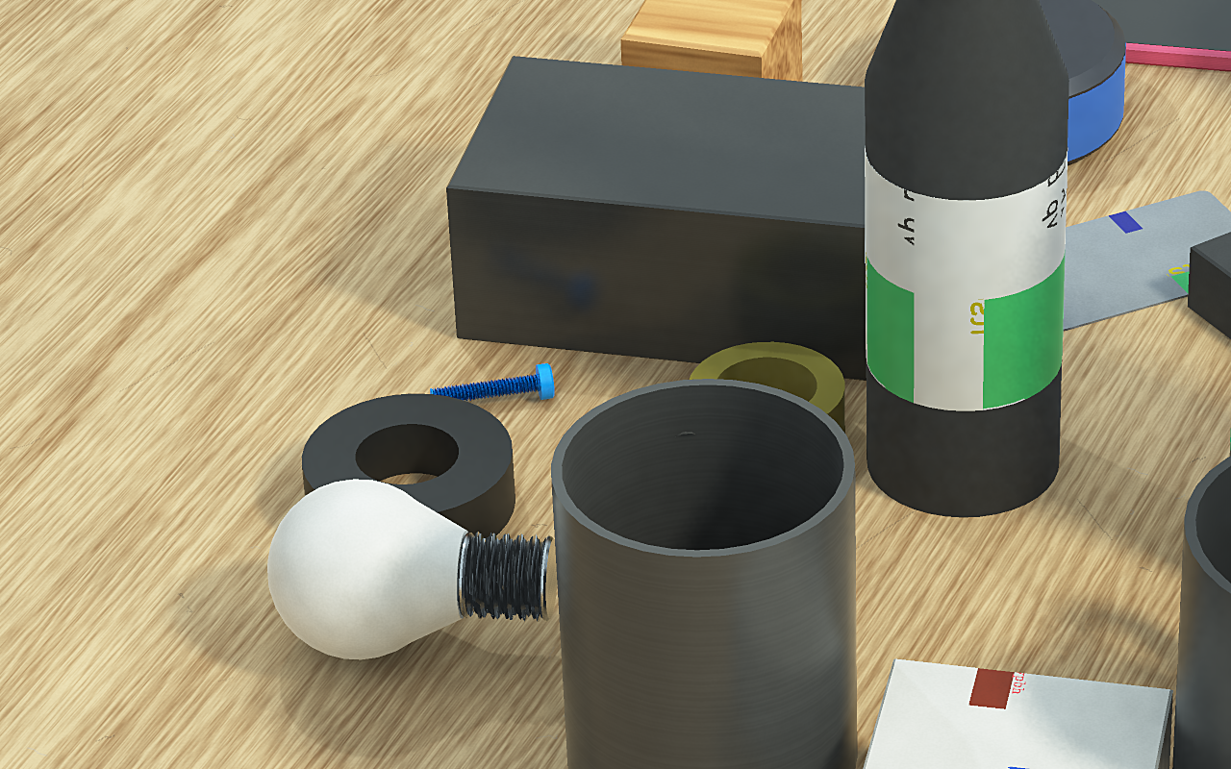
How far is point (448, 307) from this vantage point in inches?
56.38

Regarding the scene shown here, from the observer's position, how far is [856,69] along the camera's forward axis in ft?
5.08

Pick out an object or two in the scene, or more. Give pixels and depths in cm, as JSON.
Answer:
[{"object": "bolt", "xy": [504, 386], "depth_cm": 138.0}, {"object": "bulb", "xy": [395, 571], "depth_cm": 124.8}]

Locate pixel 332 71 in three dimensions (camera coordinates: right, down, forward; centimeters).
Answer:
(-10.2, -11.3, 156.2)

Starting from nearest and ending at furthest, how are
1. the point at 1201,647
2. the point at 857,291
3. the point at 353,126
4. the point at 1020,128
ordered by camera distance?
the point at 1201,647 < the point at 1020,128 < the point at 857,291 < the point at 353,126

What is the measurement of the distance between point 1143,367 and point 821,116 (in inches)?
5.23

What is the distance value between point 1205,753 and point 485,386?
12.44 inches

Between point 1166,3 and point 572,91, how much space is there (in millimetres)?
256

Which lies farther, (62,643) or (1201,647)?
(62,643)

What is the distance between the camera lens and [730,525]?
1.24 metres

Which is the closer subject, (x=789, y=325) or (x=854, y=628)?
(x=854, y=628)

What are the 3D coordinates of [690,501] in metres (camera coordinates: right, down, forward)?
(0.021, 0.033, 1.232)

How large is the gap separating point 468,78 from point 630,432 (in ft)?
1.21

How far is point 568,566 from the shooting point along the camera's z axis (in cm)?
117.4

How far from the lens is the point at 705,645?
1.16m

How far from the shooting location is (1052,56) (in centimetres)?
125.7

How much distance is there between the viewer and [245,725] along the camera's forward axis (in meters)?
1.25

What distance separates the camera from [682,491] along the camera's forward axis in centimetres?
122.9
